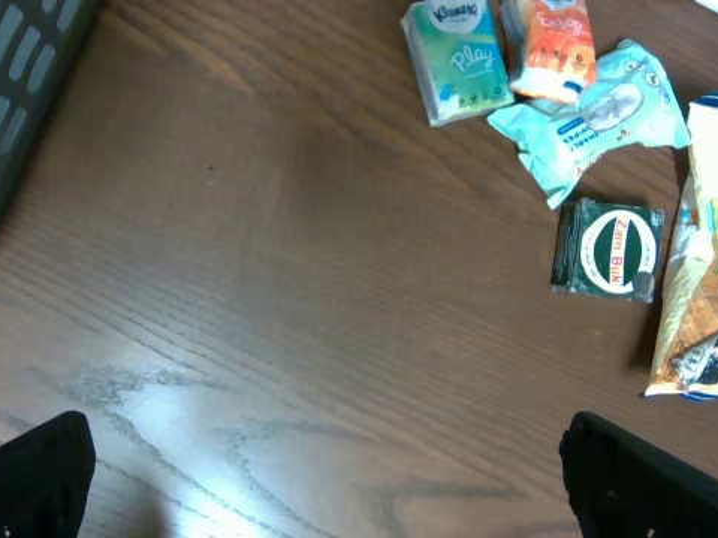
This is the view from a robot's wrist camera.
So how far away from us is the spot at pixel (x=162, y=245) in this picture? around 11.9 inches
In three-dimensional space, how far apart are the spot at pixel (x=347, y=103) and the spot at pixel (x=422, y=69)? around 2.0 inches
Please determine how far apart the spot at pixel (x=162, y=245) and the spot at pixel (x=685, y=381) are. around 14.5 inches
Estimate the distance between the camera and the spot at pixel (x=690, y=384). around 13.9 inches
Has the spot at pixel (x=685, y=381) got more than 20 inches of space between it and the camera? no
